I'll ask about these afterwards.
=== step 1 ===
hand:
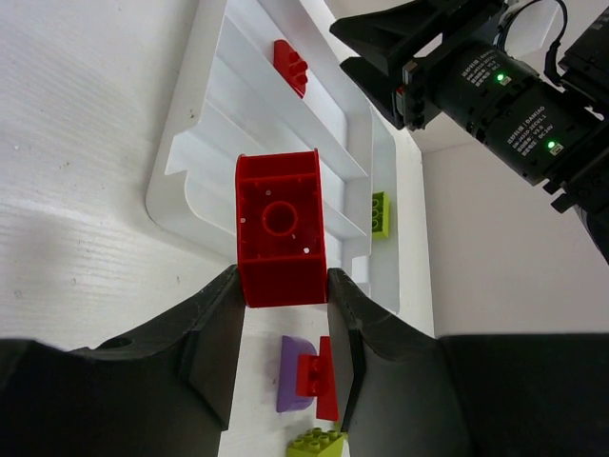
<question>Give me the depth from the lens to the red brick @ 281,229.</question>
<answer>140 millimetres.</answer>
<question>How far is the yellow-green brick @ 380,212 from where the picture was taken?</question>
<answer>519 millimetres.</answer>
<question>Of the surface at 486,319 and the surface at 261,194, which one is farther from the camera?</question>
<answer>The surface at 486,319.</answer>
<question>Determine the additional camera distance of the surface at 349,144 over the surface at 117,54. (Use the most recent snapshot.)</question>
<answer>272 millimetres.</answer>
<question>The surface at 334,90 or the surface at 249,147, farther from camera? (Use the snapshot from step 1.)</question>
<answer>The surface at 334,90.</answer>
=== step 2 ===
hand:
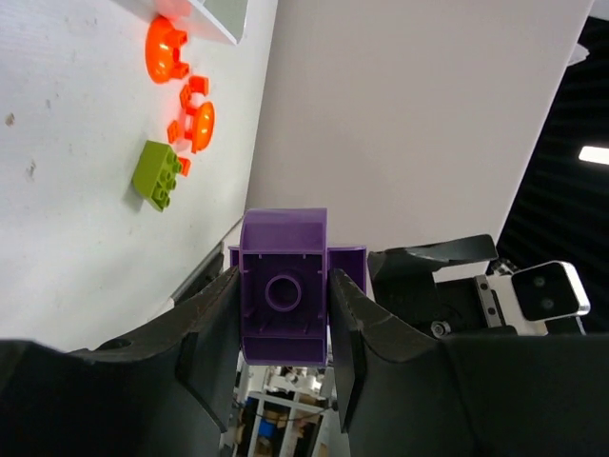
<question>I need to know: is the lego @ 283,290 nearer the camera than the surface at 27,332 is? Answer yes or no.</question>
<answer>Yes.</answer>
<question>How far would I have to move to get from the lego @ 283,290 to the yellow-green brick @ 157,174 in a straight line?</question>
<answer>191 millimetres.</answer>
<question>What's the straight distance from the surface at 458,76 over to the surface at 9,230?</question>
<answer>733 millimetres.</answer>
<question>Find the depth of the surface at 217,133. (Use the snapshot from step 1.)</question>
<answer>270 millimetres.</answer>
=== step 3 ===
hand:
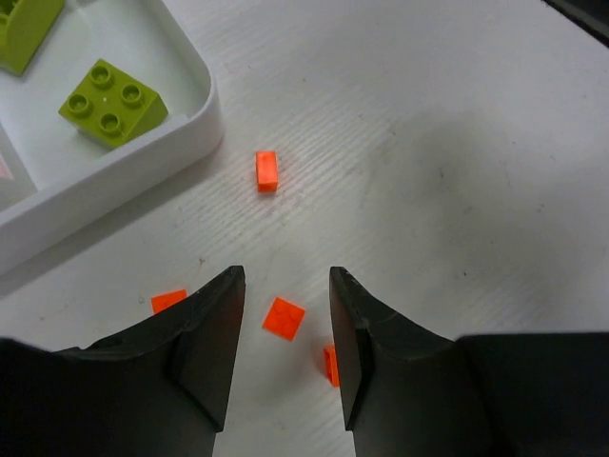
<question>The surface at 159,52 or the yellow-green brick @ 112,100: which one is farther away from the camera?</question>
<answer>The surface at 159,52.</answer>
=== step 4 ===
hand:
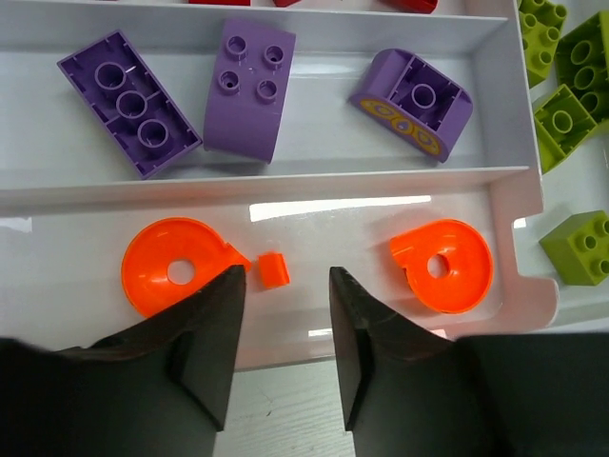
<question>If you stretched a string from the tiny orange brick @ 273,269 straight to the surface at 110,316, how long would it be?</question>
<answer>79 millimetres.</answer>
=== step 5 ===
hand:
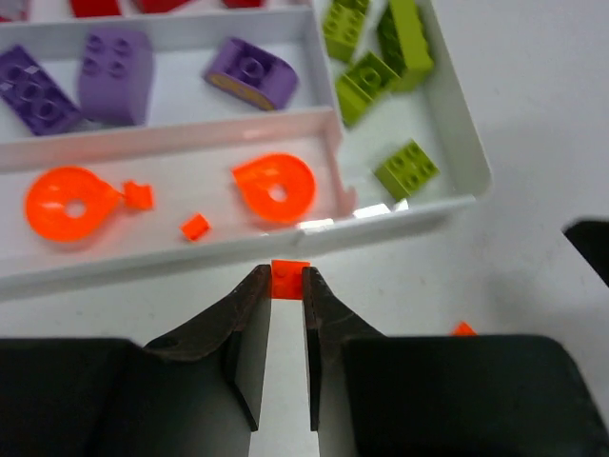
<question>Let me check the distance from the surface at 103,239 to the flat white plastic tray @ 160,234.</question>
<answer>36 millimetres.</answer>
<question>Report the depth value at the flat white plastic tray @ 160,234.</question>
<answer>245 millimetres.</answer>
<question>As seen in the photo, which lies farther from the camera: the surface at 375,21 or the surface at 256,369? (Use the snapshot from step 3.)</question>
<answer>The surface at 375,21.</answer>
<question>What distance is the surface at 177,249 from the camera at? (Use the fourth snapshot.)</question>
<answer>166 millimetres.</answer>
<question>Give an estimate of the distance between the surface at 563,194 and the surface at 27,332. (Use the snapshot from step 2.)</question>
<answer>3838 millimetres.</answer>
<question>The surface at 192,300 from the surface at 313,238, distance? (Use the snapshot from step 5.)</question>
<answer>88 millimetres.</answer>
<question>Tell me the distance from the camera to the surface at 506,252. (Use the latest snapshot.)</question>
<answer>284 millimetres.</answer>
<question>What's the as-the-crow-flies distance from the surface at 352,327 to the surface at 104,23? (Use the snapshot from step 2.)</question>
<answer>231 millimetres.</answer>
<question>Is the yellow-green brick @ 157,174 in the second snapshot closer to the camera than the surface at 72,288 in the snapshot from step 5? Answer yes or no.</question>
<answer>No.</answer>
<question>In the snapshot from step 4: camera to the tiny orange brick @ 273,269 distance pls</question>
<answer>176 millimetres.</answer>
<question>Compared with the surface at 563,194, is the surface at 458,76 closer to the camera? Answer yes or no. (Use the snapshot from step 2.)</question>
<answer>Yes.</answer>
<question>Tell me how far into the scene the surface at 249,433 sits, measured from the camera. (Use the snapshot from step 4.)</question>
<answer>181 millimetres.</answer>
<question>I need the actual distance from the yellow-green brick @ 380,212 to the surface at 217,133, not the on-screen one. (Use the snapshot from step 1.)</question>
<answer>303 millimetres.</answer>
